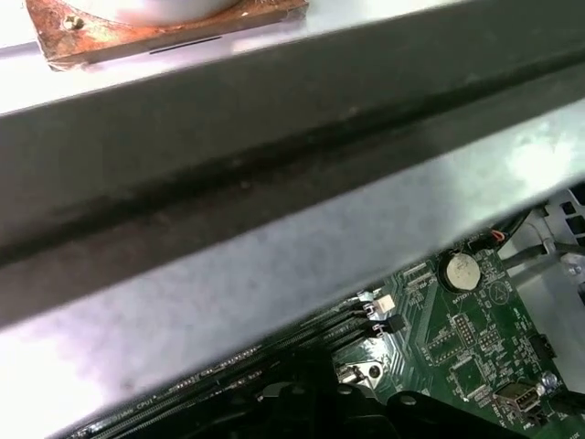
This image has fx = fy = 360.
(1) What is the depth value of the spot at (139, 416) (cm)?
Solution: Somewhere near 14.7 cm.
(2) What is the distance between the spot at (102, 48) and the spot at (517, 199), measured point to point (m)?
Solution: About 0.210 m.
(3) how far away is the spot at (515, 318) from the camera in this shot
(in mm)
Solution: Somewhere near 195 mm.
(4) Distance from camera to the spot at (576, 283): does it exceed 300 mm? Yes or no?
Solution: no
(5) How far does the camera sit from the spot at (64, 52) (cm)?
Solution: Roughly 18.9 cm.
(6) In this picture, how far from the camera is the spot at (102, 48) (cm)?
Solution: The spot at (102, 48) sits about 19.5 cm away.
